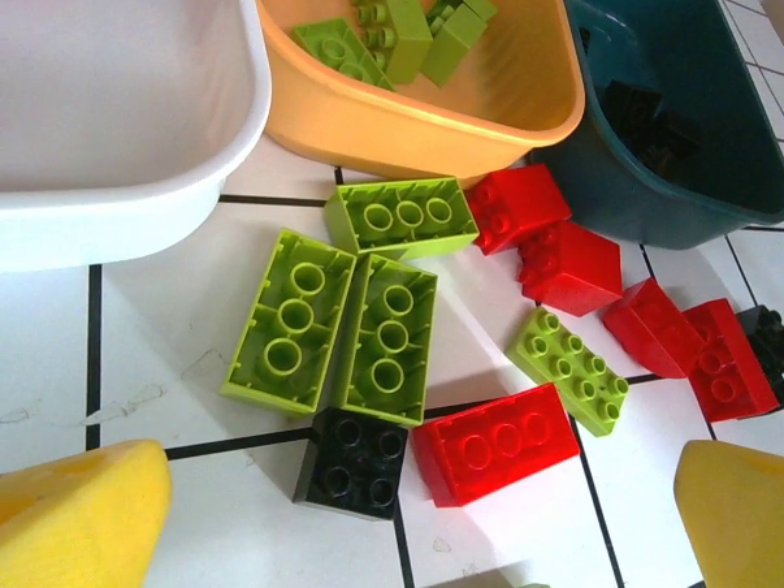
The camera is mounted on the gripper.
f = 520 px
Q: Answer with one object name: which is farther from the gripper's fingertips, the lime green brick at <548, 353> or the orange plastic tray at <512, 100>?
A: orange plastic tray
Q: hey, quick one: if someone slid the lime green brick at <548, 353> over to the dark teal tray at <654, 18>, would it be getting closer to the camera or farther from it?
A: farther
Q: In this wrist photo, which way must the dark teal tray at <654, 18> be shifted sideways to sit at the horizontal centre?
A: left
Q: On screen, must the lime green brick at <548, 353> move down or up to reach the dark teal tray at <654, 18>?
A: up
